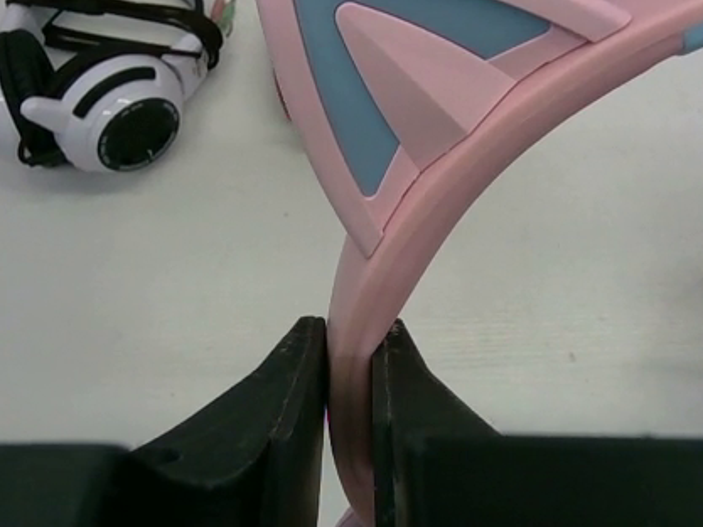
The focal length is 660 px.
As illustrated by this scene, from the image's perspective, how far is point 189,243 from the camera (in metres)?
0.510

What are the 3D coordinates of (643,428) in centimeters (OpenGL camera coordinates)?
(21.6, -12.2, -47.8)

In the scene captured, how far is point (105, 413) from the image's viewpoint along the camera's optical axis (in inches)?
18.81

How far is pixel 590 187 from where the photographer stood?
52.5 cm

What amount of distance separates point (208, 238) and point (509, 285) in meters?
0.235

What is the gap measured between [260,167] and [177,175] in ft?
0.213

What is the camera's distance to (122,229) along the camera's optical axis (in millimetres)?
512

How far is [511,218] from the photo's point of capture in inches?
20.41

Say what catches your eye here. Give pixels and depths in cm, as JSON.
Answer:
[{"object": "pink cat-eared headband", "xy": [540, 98], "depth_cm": 9.8}]

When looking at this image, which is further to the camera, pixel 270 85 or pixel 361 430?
pixel 270 85

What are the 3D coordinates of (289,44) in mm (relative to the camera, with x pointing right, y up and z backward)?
(-10, 35, -104)

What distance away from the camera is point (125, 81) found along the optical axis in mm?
447

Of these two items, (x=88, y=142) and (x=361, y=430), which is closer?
(x=361, y=430)

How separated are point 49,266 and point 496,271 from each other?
340mm

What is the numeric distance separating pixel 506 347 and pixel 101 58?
1.152ft

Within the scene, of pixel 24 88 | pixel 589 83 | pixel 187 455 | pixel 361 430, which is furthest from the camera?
pixel 24 88

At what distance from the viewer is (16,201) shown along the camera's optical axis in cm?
51.6

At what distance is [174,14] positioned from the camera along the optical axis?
1.628 ft
